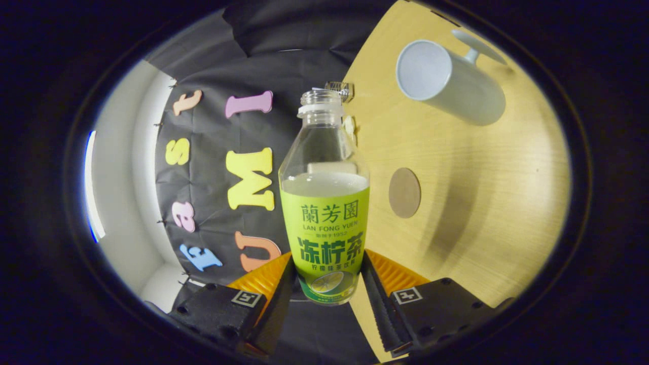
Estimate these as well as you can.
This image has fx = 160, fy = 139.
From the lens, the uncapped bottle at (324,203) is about 91mm away.
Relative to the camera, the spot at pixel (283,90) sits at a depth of 668mm.
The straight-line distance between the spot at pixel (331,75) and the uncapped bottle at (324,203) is 895mm.
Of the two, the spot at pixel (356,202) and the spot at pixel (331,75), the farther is the spot at pixel (331,75).
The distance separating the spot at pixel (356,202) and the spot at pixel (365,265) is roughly 72mm.
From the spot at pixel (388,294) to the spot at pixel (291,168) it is 107mm.
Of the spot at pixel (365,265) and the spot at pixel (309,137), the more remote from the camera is the spot at pixel (365,265).
